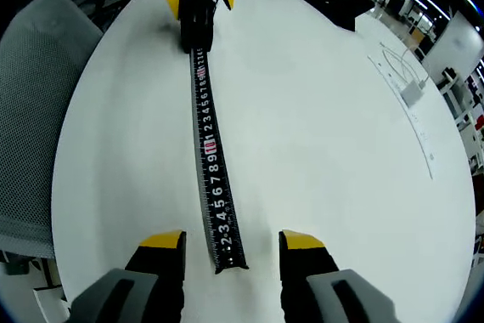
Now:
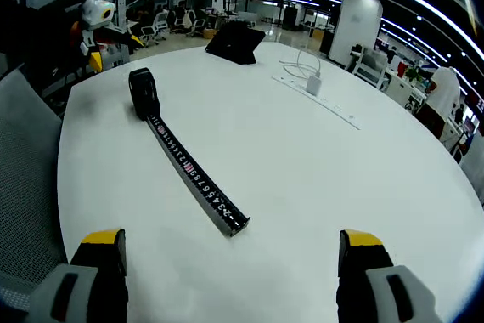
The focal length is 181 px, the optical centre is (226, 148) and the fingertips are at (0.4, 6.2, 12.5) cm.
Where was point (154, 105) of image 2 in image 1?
[205, 36]
